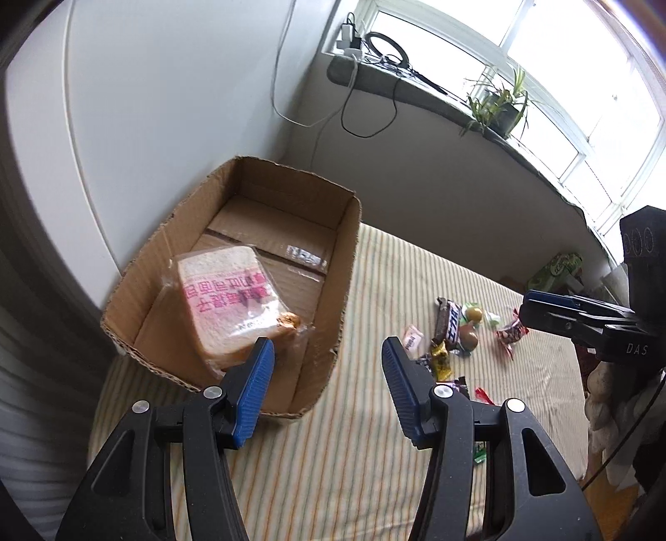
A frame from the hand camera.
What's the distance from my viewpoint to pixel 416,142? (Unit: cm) 57.8cm
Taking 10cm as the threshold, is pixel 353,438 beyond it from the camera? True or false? true
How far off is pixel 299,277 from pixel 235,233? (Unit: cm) 9.1cm
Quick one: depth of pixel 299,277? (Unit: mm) 270mm
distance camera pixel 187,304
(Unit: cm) 17.6cm
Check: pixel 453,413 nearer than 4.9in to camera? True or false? true
